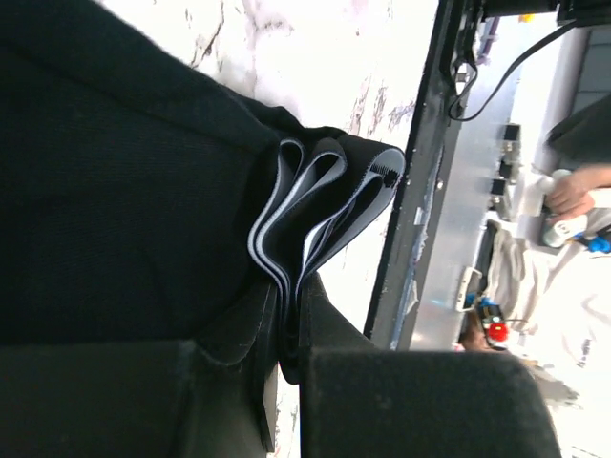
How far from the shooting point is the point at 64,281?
8.3 centimetres

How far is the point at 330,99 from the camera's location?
0.563ft

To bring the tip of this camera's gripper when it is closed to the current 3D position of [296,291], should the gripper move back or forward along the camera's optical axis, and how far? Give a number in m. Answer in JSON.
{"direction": "back", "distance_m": 0.035}

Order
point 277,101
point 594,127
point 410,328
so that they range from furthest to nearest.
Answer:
point 410,328
point 277,101
point 594,127

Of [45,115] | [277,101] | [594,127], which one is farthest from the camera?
[277,101]

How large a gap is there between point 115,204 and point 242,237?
0.040 meters

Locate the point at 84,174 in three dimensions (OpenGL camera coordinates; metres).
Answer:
(-0.049, 0.013, -0.082)

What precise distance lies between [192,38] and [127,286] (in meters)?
0.070

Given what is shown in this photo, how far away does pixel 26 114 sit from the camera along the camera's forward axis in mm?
72

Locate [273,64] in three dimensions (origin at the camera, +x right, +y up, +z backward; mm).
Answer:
(-12, 61, -134)

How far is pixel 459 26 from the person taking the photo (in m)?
0.301

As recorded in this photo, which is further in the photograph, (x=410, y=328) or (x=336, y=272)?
(x=410, y=328)

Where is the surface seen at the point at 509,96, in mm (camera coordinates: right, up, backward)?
(369, 251, -680)

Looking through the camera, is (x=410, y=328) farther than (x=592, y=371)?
No

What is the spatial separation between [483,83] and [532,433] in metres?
0.507

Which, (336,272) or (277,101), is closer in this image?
(277,101)

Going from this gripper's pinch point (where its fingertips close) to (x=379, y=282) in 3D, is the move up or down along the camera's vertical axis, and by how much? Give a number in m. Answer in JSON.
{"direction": "down", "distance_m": 0.021}

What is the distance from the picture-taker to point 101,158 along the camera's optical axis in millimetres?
84

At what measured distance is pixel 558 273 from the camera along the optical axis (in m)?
1.092

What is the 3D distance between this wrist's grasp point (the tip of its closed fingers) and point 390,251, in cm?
17.0

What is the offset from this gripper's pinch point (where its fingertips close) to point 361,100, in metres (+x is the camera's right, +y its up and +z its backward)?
(0.035, 0.089, -0.049)

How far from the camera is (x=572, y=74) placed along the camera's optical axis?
167.3 cm

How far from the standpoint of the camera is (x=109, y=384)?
0.032 meters

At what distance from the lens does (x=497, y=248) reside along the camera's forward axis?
3.608 ft

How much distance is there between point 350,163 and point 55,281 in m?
0.085

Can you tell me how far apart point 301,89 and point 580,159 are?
0.100 m

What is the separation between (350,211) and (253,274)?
0.038 m
